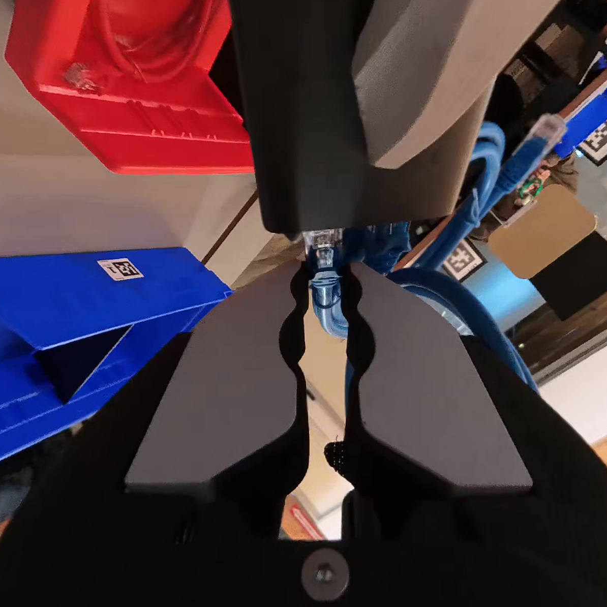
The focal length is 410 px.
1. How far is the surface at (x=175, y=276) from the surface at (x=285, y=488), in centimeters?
46 cm.
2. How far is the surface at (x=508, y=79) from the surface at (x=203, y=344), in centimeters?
206 cm.
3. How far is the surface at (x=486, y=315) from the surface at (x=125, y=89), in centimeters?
25 cm.
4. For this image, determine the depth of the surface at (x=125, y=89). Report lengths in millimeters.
251 mm.
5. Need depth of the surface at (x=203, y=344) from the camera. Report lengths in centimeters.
9 cm.
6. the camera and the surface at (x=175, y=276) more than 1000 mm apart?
No.
